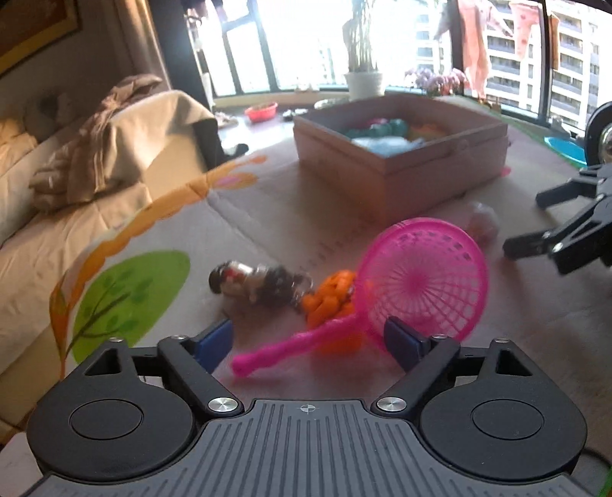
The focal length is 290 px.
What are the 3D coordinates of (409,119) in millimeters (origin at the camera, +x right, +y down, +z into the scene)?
(161, -208, 391)

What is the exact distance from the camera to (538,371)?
6.2 centimetres

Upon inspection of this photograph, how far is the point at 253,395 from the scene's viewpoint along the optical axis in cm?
14.8

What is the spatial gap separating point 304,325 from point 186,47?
4.598ft

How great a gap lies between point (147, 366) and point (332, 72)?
2797mm

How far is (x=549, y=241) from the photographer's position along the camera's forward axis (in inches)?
5.54

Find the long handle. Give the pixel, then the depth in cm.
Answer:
(298, 343), 15.0 cm

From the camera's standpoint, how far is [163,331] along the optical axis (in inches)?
7.61

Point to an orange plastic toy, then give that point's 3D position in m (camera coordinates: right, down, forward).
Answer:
(331,296), at (0.014, 0.025, 0.161)

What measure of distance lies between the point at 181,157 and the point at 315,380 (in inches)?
32.91

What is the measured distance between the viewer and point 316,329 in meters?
0.152

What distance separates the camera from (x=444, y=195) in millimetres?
249

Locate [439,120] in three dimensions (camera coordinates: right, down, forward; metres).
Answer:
(0.185, -0.183, 0.336)

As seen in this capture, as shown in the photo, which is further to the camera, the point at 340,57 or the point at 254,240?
the point at 340,57

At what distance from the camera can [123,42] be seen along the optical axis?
73.2 cm

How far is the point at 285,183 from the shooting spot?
329 mm

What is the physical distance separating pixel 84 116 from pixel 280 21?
219.5 centimetres

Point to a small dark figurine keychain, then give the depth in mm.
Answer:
(254,282), 186 mm

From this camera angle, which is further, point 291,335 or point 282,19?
point 282,19
